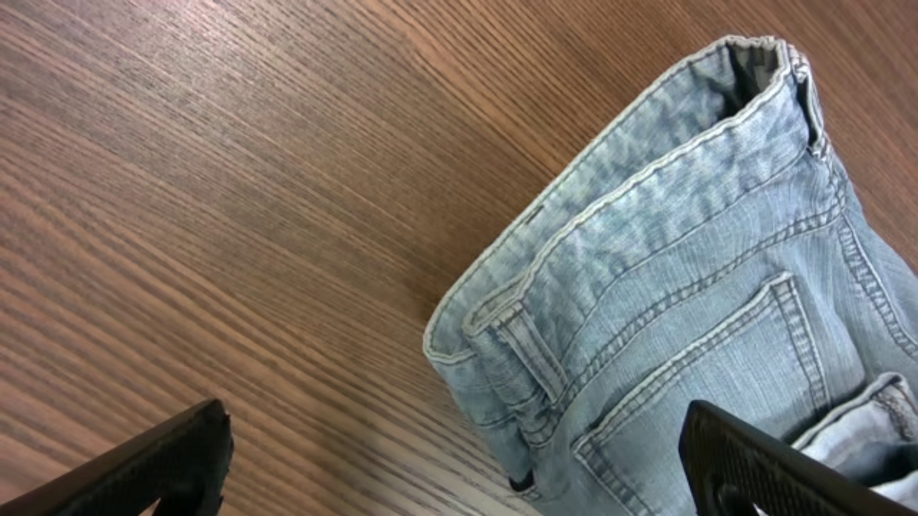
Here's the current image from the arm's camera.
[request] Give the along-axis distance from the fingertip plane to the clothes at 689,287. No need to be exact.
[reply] Counting only the direction the gripper points, the clothes at 689,287 is ahead of the jaw tips by 11 centimeters.
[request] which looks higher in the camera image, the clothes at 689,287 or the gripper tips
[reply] In the camera image, the clothes at 689,287 appears higher than the gripper tips.
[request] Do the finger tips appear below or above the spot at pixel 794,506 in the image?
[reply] The finger tips appear above the spot at pixel 794,506 in the image.
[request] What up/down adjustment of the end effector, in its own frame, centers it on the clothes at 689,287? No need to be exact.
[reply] The up/down offset of the clothes at 689,287 from the tool axis, in gripper coordinates, is 3 centimeters down.
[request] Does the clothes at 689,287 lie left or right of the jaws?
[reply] Aligning the TCP with the clothes at 689,287 requires a shift to the right.
